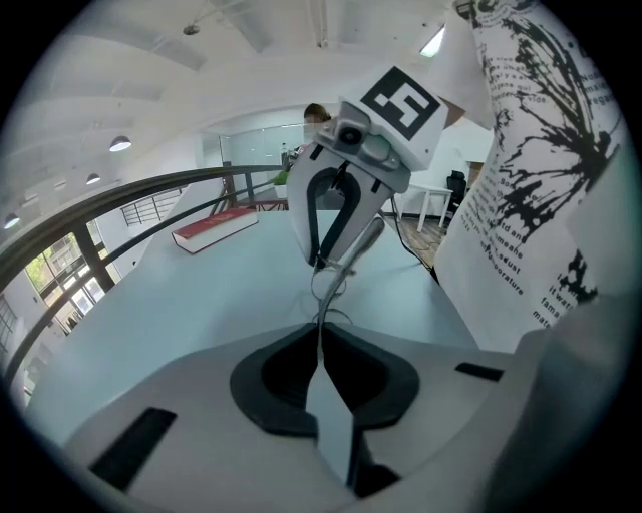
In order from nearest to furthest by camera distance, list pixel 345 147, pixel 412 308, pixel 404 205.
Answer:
pixel 345 147
pixel 412 308
pixel 404 205

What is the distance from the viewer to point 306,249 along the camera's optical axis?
144mm

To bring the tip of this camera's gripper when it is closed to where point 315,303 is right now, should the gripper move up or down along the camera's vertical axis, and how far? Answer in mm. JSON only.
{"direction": "down", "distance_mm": 30}

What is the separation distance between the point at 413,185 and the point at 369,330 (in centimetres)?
284.5

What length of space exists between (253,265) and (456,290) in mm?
407

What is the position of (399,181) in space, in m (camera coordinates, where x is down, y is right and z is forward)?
(-0.069, 0.080, 0.134)

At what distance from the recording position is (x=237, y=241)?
0.425m

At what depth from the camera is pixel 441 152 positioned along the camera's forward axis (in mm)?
2330

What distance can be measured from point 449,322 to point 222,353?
32.4cm

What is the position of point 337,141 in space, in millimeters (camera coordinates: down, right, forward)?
(-91, 15, 110)

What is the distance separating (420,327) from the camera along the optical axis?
0.178 meters

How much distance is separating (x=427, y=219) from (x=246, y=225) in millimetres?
3619

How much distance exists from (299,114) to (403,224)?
364.7 centimetres

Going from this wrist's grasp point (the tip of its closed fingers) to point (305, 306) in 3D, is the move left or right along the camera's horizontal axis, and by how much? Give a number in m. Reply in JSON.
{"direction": "left", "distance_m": 0.031}

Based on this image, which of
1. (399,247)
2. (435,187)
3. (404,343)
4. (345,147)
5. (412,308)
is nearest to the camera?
(345,147)

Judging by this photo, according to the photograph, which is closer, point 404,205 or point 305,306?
point 305,306

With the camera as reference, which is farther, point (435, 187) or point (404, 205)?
point (404, 205)

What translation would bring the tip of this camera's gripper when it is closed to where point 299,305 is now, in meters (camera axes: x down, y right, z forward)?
(0.032, -0.040, 0.118)

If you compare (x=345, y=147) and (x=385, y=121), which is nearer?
(x=385, y=121)

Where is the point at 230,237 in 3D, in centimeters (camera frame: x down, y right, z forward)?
(-4.2, -29.2, 45.0)

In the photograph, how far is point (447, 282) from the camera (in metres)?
0.230

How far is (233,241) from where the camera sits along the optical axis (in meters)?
0.425

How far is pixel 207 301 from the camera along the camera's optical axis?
0.227 meters

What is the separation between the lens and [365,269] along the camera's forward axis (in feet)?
0.992

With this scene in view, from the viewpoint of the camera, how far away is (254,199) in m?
1.152

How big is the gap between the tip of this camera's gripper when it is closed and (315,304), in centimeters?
12.5

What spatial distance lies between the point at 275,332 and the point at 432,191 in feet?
9.339
